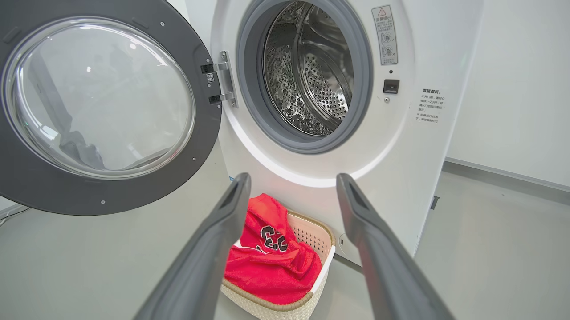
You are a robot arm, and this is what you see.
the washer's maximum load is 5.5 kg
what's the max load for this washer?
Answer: 5.5 kg
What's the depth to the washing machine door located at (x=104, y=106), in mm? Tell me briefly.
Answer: Roughly 365 millimetres from the viewpoint.
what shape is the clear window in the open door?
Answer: round
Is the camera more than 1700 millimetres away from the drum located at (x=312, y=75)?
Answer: no
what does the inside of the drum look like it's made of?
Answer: it looks like shiny metal with holes in it.
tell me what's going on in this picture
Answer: a gripper is pointed at a white front-loading washing machine with its door open, and a basket holding a red piece of clothing with a number on it sits on the floor in front.
